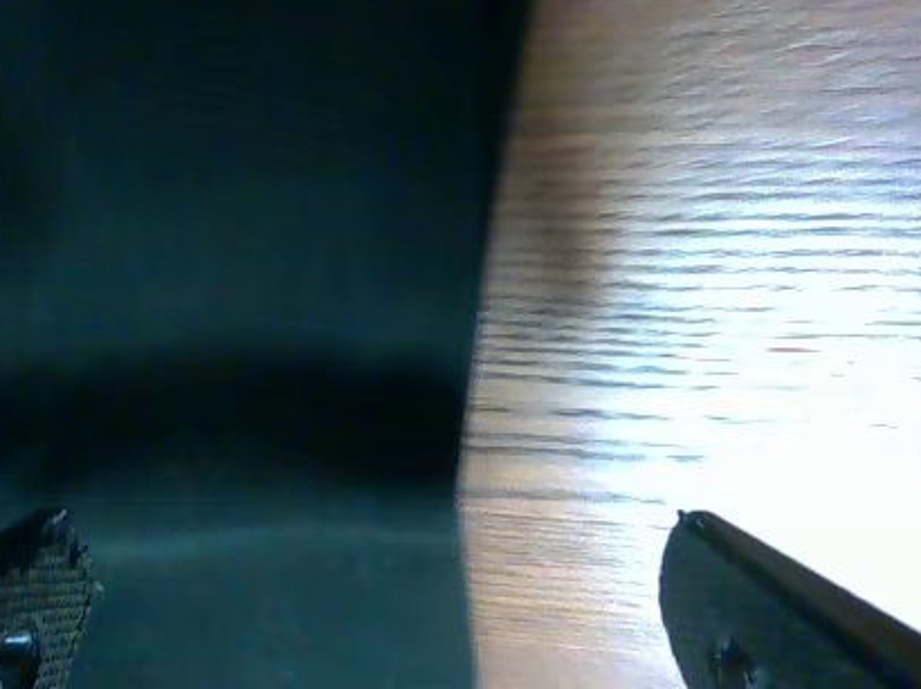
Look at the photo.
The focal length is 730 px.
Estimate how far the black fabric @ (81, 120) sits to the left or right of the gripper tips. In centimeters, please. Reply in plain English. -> About 4.5 cm left, I think.
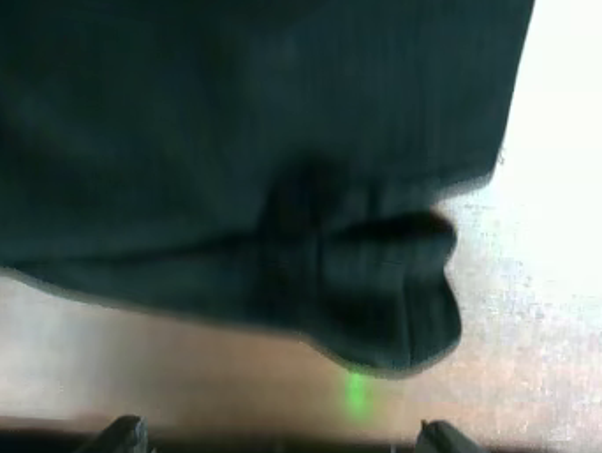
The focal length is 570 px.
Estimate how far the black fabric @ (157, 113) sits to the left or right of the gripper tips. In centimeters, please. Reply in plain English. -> About 2.7 cm left, I think.
